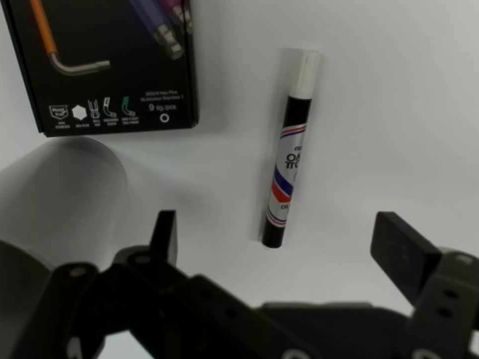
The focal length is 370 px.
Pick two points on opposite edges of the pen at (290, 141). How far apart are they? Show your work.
True size ≈ 14.1 cm
Opposite edges: (269, 247), (310, 50)
Apparent size = √((310 - 269)² + (247 - 50)²) = 201 px
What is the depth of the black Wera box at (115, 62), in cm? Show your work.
True size ≈ 9.6 cm
Opposite edges: (21, 68), (193, 58)
Apparent size = √((193 - 21)² + (68 - 58)²) = 172 px
Distance = focal length × true size / apparent size = 370 × 9.6 / 172 = 20.7 cm
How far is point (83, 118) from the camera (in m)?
0.215
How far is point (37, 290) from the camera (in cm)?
21.5
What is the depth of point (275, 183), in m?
0.256
